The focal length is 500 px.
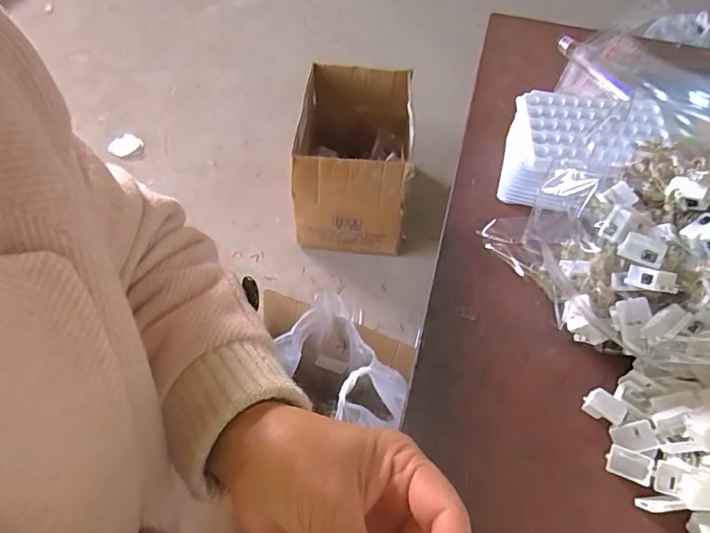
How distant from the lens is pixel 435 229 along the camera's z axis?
1.495m

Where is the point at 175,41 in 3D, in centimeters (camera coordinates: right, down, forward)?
(-69.1, -86.7, 193.2)

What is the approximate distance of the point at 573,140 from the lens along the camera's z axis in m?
0.431

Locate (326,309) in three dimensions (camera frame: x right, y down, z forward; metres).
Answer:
(-0.049, 0.073, 0.847)

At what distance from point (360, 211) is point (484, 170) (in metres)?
0.689

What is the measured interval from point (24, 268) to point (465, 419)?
0.287 meters

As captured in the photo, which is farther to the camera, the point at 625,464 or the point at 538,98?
the point at 538,98

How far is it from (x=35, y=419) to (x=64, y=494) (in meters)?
0.034

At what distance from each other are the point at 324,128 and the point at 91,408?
4.141ft

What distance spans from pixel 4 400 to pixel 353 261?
1.139 meters

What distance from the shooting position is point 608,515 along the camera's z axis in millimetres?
325

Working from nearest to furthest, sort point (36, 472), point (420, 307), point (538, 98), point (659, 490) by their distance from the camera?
point (36, 472) < point (659, 490) < point (538, 98) < point (420, 307)

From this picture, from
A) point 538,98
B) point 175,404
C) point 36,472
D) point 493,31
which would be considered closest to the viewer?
point 36,472

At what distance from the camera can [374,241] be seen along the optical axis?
4.202 feet

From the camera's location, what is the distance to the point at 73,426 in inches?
8.32

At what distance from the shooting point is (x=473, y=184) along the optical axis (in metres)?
0.499

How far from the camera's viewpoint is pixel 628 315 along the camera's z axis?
341mm

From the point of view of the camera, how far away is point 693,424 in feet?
1.025

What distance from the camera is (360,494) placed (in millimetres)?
217

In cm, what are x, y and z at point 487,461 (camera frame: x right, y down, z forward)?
(9.0, 13.3, 34.1)

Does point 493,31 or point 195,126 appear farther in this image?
point 195,126

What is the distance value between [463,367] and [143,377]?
230 mm

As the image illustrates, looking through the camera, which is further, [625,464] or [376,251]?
[376,251]
